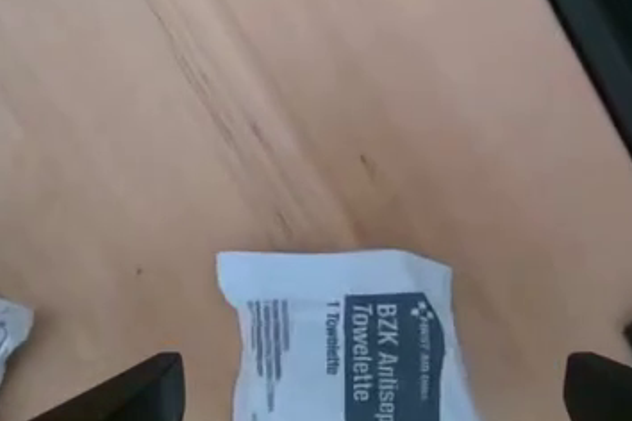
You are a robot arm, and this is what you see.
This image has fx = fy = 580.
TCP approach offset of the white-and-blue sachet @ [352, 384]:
13mm.
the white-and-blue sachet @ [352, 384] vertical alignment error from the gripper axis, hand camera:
Down: 8mm.
